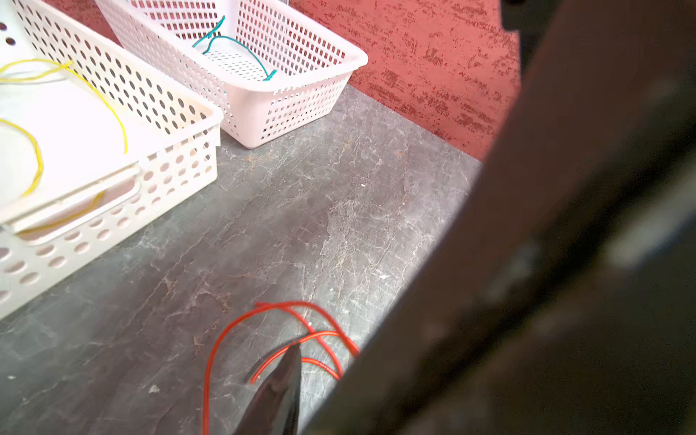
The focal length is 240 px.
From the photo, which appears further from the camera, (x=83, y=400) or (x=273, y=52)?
(x=273, y=52)

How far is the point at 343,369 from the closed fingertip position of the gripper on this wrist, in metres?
0.130

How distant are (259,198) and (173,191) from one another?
84 mm

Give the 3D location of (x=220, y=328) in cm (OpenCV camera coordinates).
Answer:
(-10.1, 8.6, 19.8)

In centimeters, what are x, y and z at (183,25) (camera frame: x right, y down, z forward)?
(-28.8, -31.8, 43.5)

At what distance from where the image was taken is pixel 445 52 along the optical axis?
516mm

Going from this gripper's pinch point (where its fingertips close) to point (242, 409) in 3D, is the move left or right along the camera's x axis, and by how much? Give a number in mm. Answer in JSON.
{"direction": "left", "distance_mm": 72}

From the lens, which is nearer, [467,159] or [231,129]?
[231,129]

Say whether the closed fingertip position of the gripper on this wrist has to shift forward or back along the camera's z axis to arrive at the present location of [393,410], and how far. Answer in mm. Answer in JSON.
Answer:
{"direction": "back", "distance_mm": 60}

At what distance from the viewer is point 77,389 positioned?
15.5 cm

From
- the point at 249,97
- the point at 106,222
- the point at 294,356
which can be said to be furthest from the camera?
the point at 249,97

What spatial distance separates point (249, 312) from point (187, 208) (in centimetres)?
12.7

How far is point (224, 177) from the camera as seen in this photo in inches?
11.68

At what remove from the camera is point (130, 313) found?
0.616 feet

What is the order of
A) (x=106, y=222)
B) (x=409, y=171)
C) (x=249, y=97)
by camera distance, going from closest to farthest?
(x=106, y=222)
(x=249, y=97)
(x=409, y=171)

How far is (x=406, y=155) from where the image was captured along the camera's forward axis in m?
0.451

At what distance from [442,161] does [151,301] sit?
473 millimetres

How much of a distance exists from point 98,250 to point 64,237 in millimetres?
31

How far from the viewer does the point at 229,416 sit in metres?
0.168

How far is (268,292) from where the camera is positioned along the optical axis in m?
0.227

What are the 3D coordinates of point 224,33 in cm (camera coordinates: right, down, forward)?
(-24.4, -34.4, 49.3)

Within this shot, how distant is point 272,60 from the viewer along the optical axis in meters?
0.479

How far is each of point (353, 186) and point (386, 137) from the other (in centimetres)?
16.9

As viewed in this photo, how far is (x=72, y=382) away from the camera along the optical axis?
15.6 centimetres

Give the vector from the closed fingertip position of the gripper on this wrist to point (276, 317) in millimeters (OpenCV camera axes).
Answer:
(-61, 33, 120)

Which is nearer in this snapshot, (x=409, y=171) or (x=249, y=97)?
(x=249, y=97)

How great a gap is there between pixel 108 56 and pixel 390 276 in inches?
15.05
